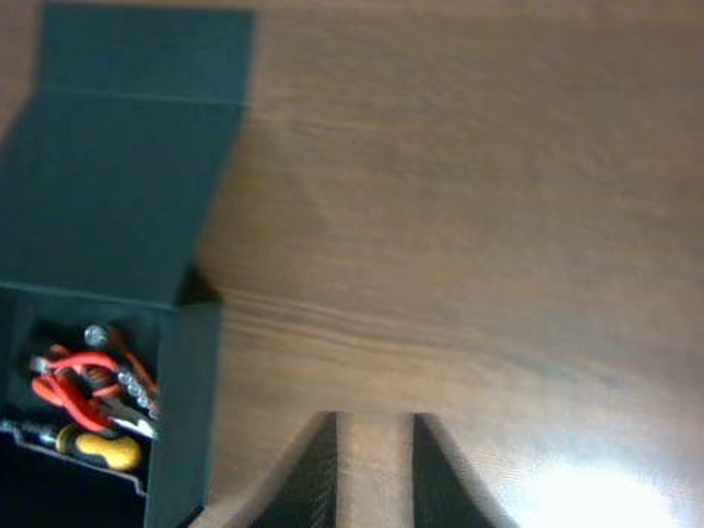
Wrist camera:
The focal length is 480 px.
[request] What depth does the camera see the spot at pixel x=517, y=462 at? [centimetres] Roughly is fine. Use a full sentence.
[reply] The spot at pixel x=517, y=462 sits 36 cm from the camera.
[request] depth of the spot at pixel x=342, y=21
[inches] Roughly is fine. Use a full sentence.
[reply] Relative to the camera, the spot at pixel x=342, y=21 sits at a depth of 15 in.
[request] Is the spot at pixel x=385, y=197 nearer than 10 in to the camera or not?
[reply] nope
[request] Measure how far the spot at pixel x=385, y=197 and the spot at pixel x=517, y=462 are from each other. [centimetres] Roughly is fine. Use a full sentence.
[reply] The distance of the spot at pixel x=385, y=197 from the spot at pixel x=517, y=462 is about 23 cm.
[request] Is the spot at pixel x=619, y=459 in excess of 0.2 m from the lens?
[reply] yep
